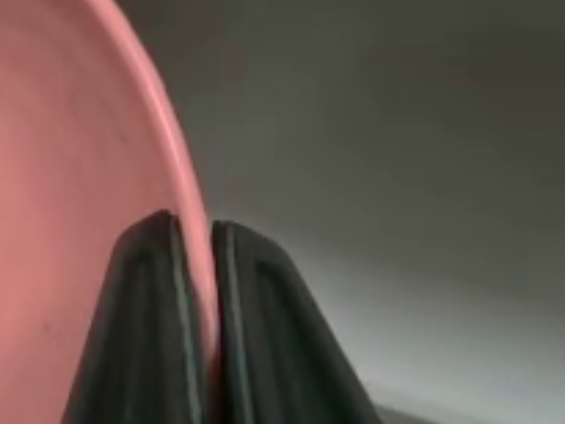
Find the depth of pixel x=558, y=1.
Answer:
Approximately 69.3 cm
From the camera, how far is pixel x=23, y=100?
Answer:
Approximately 13.8 cm
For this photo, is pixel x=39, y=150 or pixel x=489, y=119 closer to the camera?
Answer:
Pixel x=39, y=150
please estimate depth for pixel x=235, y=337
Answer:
Approximately 9.3 cm
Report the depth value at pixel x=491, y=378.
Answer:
Approximately 47.7 cm
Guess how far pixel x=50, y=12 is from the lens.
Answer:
Approximately 13.1 cm
